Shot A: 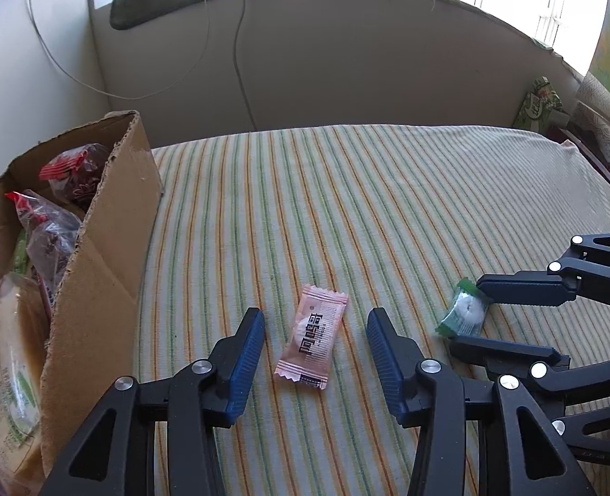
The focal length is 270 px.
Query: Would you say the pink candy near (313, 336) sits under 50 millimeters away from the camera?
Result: no
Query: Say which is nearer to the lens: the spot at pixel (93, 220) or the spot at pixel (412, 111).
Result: the spot at pixel (93, 220)
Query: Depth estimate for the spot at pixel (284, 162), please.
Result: 193 millimeters
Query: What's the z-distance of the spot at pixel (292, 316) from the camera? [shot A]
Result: 125 millimeters
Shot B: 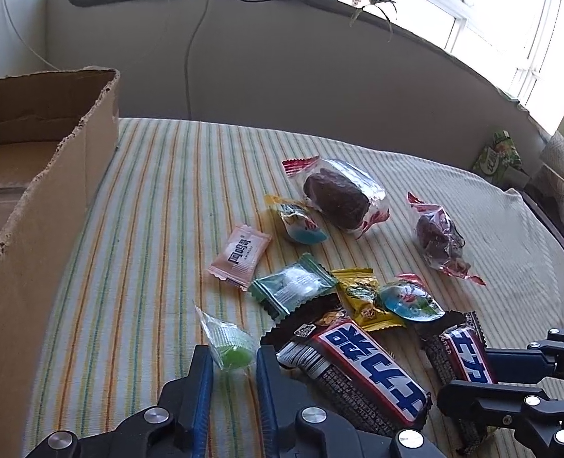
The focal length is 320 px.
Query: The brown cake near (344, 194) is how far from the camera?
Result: 199 millimeters
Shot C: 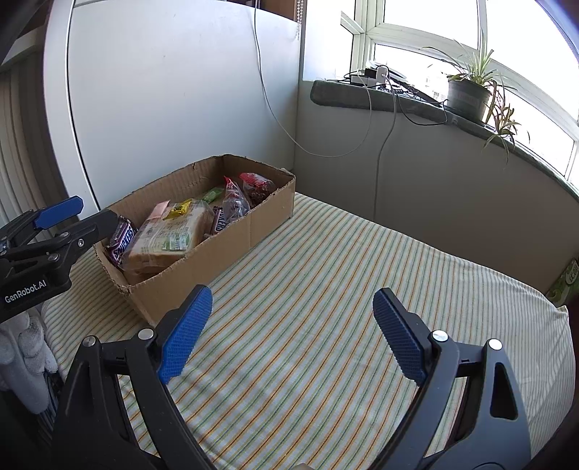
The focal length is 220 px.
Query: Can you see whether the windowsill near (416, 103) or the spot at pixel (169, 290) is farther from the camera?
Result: the windowsill near (416, 103)
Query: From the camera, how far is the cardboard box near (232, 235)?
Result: 220 millimeters
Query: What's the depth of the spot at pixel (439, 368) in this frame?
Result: 48 millimeters
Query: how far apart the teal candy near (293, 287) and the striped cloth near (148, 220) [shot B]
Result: 89 millimeters
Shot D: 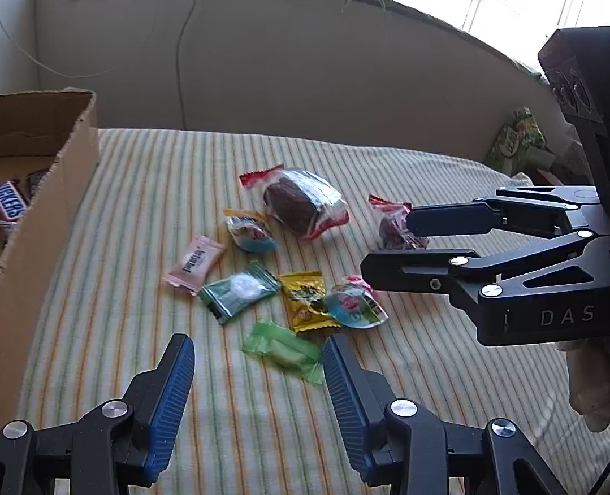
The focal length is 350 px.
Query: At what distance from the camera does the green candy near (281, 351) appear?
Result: 178 millimeters
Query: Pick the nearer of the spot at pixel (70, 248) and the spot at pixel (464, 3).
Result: the spot at pixel (70, 248)
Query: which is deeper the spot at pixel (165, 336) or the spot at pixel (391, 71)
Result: the spot at pixel (391, 71)
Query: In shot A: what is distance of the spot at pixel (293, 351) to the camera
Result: 111 millimeters
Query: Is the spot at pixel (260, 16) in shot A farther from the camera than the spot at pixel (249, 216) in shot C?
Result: yes
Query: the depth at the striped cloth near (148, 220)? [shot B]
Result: 168 millimeters
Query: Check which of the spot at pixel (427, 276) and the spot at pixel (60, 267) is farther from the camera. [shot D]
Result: the spot at pixel (60, 267)
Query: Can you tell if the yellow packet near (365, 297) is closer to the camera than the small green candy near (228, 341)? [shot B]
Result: no
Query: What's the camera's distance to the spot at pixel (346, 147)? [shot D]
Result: 375 millimeters
